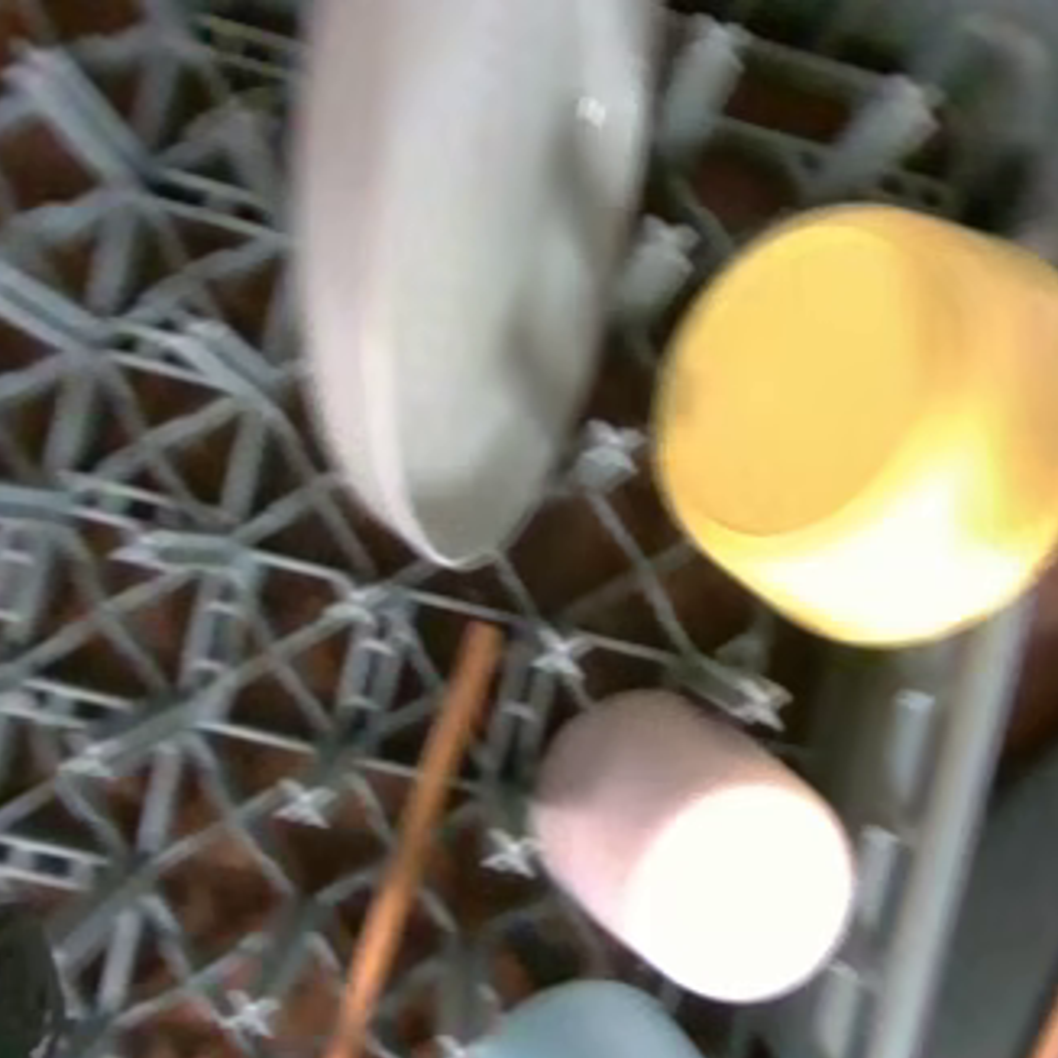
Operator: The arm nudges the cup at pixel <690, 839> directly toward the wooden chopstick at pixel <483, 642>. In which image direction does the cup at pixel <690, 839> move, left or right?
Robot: left
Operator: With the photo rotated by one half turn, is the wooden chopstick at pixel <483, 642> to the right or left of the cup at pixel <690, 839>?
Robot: right
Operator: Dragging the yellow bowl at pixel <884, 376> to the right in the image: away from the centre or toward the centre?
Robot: away from the centre
